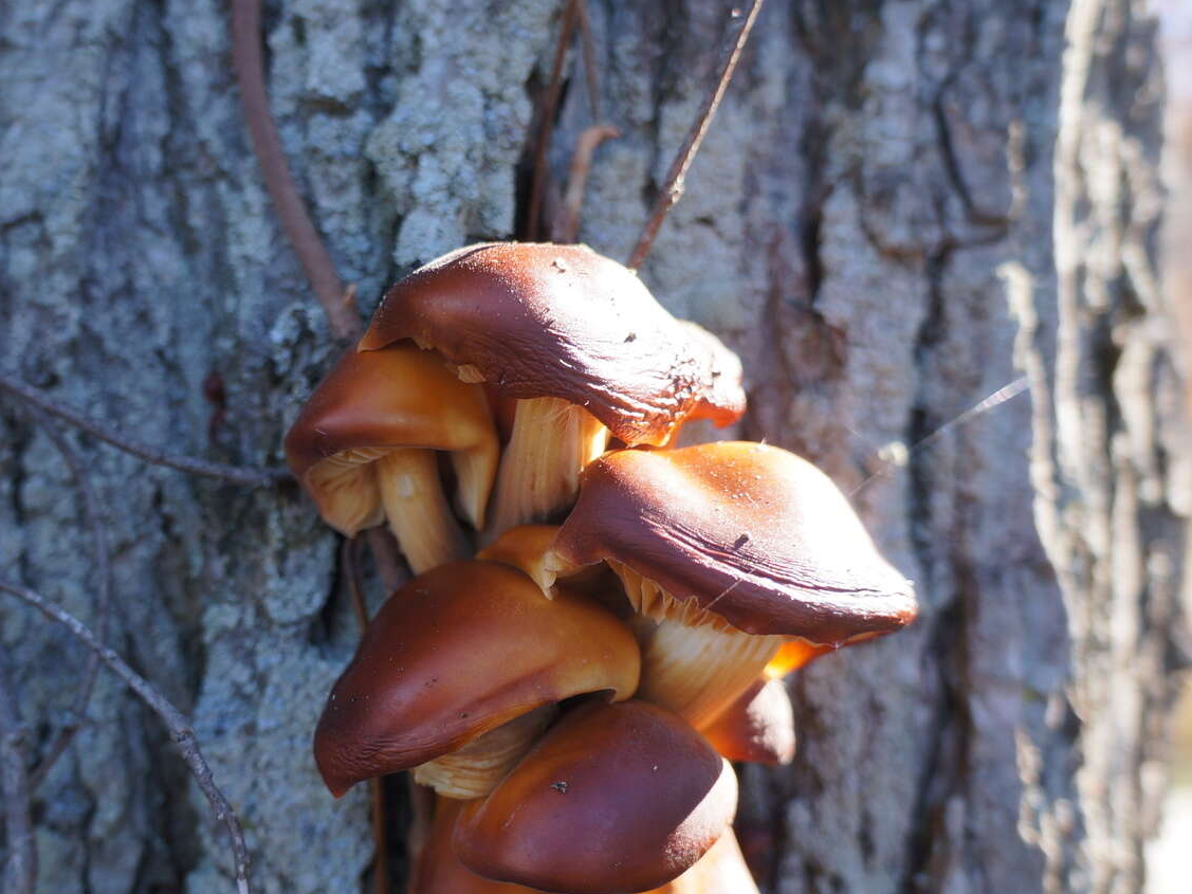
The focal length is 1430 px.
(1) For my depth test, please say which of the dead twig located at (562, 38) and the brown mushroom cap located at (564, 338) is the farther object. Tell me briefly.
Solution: That's the dead twig.
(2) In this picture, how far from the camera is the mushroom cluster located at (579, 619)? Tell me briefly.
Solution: 163 millimetres.
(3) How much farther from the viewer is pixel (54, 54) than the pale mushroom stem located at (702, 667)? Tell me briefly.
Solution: Around 29 millimetres deeper.
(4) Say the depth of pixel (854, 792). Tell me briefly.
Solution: 201 millimetres or so.
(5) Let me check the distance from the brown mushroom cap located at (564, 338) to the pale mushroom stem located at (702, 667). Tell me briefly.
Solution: Close to 46 millimetres.
